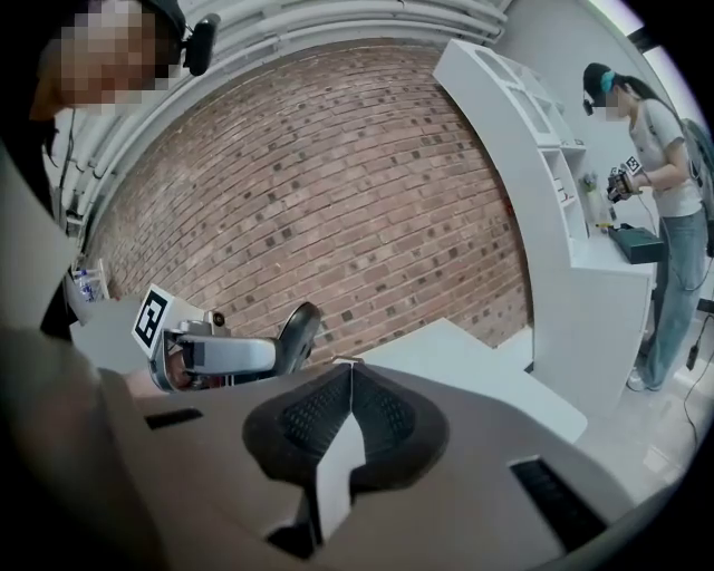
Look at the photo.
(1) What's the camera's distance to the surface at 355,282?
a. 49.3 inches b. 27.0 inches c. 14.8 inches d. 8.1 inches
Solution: b
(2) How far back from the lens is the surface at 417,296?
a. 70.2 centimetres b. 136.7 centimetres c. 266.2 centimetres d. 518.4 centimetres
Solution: a
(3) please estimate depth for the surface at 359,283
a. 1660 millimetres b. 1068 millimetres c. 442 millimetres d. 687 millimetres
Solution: d
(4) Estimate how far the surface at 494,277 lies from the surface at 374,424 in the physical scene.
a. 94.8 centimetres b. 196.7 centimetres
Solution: a
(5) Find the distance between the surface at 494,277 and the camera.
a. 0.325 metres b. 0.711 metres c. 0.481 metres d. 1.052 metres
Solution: b
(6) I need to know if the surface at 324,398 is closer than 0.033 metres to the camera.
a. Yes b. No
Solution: b
